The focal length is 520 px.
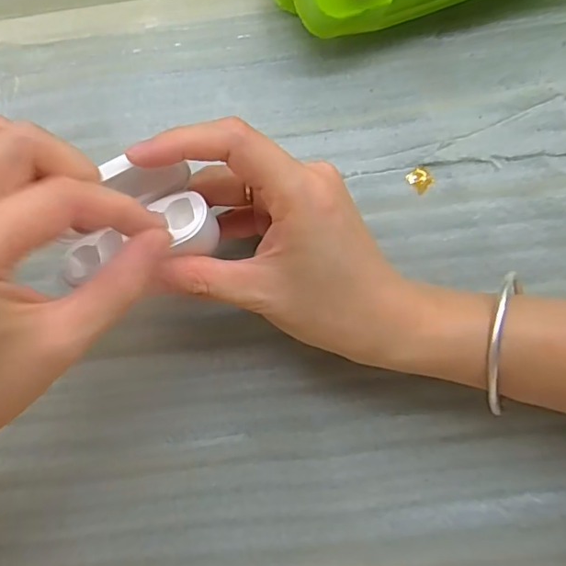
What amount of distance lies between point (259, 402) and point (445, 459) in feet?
0.291

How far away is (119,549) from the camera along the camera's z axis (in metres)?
0.250

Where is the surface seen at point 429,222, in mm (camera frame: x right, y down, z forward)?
(71, -31, 267)

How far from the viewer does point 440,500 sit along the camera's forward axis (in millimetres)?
259

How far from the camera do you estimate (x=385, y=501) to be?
25.6 cm

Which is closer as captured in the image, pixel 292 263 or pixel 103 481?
pixel 292 263

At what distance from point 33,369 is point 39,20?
209mm

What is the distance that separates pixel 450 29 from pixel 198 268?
0.620ft

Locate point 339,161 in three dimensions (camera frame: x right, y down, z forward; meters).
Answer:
(0.027, -0.063, 0.265)

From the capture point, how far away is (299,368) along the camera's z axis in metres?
0.249

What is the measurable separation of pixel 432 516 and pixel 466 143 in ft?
0.579

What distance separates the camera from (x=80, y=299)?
0.161m

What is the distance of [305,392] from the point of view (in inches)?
9.86

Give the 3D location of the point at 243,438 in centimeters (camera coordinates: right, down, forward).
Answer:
(-2.1, 7.2, 25.3)

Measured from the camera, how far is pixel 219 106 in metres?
0.260

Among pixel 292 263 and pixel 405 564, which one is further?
pixel 405 564

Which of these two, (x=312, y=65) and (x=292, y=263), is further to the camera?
(x=312, y=65)

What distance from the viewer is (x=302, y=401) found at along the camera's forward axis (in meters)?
0.250

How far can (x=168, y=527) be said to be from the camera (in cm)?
25.3

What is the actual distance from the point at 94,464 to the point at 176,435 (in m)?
0.041

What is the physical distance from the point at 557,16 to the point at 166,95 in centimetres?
20.5
